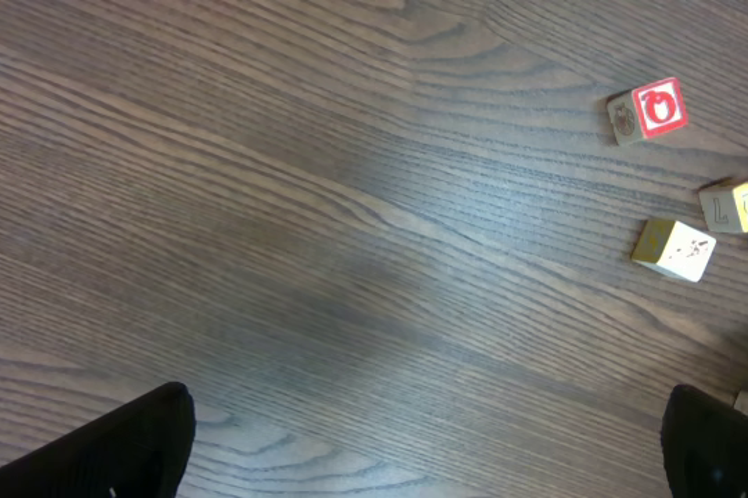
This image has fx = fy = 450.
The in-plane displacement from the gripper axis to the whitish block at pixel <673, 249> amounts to 154 mm to the right and 47 mm down.
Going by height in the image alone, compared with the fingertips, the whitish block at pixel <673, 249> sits higher.
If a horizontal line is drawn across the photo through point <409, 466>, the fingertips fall above it.
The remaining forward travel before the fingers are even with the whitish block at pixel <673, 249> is 174 mm.
